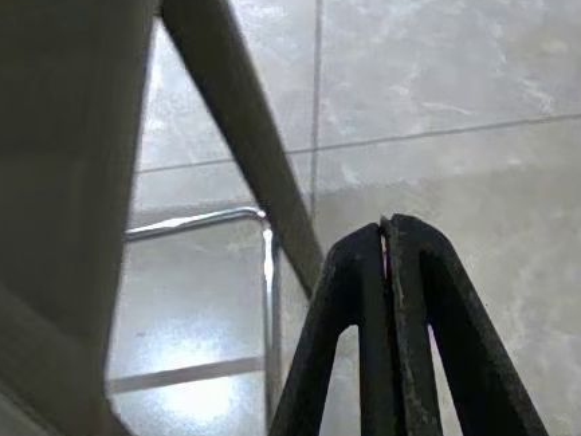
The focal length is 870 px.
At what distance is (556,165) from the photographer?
1032mm

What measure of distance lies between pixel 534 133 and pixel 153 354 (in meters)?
0.54

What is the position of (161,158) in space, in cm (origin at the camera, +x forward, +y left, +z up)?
(120.4, 17.6, 7.9)

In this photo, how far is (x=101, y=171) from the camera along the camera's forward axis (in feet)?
1.18

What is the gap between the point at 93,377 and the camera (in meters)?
0.32

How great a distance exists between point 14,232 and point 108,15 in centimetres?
13.0

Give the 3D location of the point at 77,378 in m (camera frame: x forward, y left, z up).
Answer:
(0.303, 0.075, -0.057)

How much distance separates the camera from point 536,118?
1.08 metres

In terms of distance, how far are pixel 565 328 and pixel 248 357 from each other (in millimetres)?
346

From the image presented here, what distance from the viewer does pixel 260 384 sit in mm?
947

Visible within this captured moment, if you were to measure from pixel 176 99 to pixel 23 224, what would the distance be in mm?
953

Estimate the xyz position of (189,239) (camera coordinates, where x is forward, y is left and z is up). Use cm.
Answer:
(109.1, 12.5, -2.8)

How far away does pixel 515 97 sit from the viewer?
3.659 ft

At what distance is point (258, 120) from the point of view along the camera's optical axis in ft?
2.35

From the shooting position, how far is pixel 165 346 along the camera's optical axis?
100.0 centimetres

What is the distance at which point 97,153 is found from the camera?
36.2 centimetres
